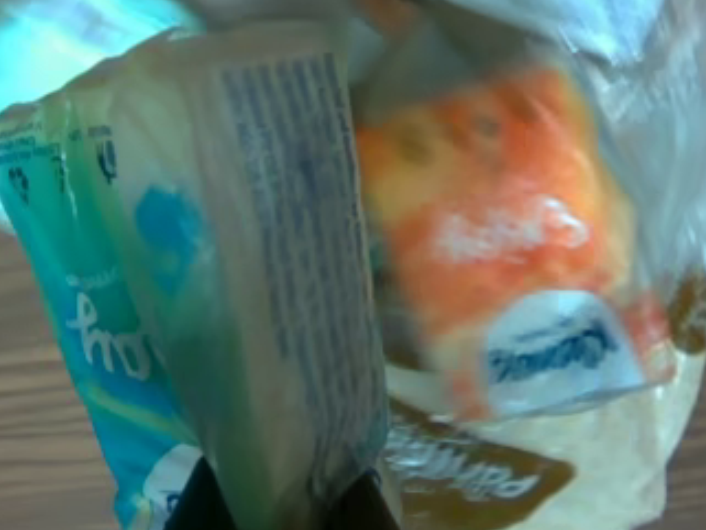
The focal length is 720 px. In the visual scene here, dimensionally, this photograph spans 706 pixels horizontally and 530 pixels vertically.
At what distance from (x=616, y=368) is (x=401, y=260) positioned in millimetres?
58

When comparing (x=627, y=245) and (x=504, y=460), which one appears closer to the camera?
(x=627, y=245)

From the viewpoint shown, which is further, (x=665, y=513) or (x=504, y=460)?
(x=665, y=513)

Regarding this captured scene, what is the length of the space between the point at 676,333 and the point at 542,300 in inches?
1.99

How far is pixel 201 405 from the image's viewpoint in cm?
7.0

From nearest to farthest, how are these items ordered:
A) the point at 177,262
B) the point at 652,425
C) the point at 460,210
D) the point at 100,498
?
the point at 177,262
the point at 460,210
the point at 652,425
the point at 100,498

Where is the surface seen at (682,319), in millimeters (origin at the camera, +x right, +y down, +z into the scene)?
(87, 14, 195)

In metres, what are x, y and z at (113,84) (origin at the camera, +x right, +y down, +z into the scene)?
(-0.023, -0.017, 0.065)

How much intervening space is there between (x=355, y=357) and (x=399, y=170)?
86mm

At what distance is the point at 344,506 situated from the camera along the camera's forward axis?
3.08 inches

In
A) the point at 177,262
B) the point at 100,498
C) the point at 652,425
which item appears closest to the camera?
the point at 177,262

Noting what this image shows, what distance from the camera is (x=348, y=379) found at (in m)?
0.082

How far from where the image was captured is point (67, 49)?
0.632ft

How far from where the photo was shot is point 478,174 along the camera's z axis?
0.526ft

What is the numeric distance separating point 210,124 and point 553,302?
12.0cm

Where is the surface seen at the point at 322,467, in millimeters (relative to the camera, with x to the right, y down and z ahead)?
(-3, 22, 78)

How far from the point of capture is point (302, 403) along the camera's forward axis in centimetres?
7.5

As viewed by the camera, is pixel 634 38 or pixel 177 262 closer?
pixel 177 262

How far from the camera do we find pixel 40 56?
19.3 cm

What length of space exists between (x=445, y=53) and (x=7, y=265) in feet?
0.474

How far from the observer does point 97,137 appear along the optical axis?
0.067 metres

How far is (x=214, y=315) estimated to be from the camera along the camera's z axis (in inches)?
2.65

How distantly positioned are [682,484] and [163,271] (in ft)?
0.756
